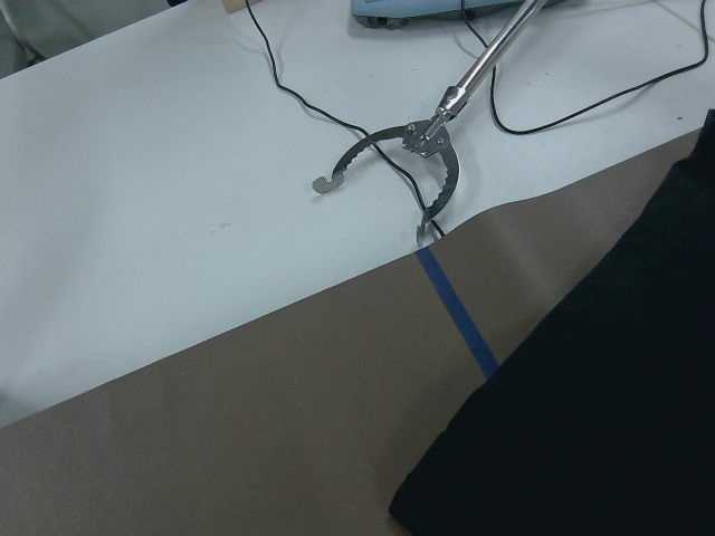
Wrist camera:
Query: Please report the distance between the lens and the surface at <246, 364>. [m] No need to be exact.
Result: 0.34 m or so.
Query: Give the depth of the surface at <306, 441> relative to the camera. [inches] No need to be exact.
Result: Looks like 12 in.
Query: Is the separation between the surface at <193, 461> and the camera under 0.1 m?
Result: Nope.
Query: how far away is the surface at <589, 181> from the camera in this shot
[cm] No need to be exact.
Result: Maybe 36 cm.
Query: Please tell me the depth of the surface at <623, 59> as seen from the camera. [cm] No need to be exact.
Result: It's about 56 cm away.
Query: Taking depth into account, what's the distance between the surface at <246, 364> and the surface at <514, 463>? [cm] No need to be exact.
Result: ~17 cm
